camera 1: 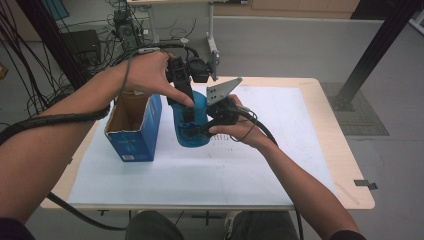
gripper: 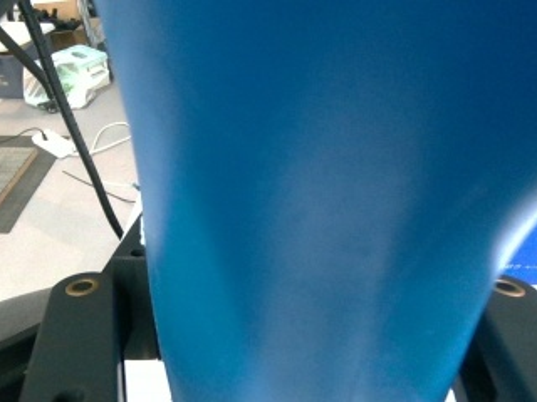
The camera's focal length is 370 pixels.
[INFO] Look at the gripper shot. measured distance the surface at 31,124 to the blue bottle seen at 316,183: 214.1 centimetres.
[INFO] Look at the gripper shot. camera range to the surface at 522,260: 30.9 centimetres.
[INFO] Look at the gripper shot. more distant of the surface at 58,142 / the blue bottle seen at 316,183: The surface at 58,142.
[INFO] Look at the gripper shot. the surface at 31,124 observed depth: 175.7 centimetres.
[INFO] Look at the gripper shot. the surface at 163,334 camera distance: 7.1 centimetres.
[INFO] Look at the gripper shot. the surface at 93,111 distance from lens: 188.2 centimetres.
